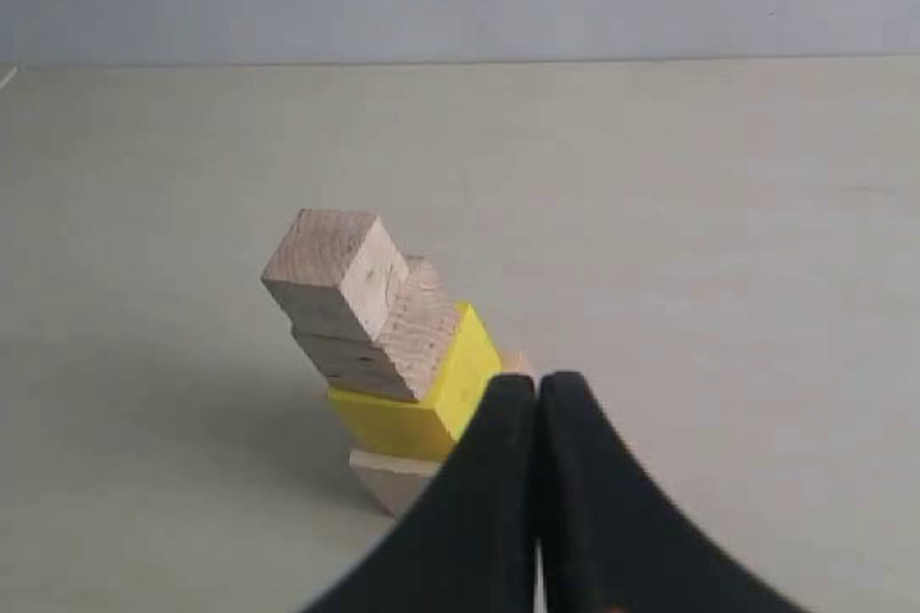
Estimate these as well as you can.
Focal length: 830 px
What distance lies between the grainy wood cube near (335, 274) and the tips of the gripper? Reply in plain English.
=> Straight-line range from the fingertips to the grainy wood cube near (335, 274): 223 mm.
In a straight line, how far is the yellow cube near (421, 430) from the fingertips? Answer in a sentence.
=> The yellow cube near (421, 430) sits 298 mm from the gripper's fingertips.
